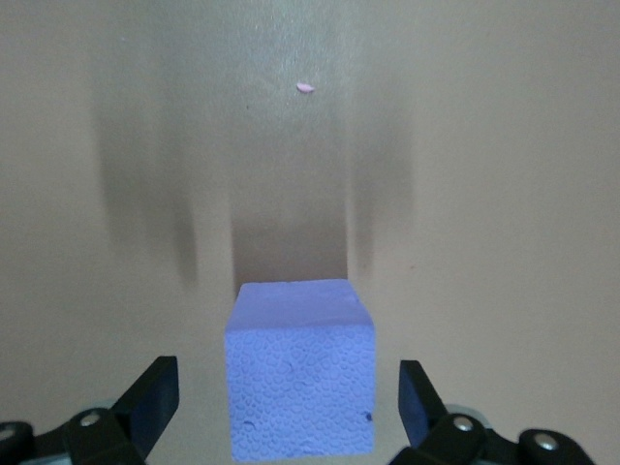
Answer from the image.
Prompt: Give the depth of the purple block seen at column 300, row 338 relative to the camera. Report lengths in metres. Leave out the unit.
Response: 0.146

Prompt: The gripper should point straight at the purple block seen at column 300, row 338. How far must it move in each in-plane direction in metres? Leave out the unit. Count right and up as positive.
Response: [0.006, 0.024]

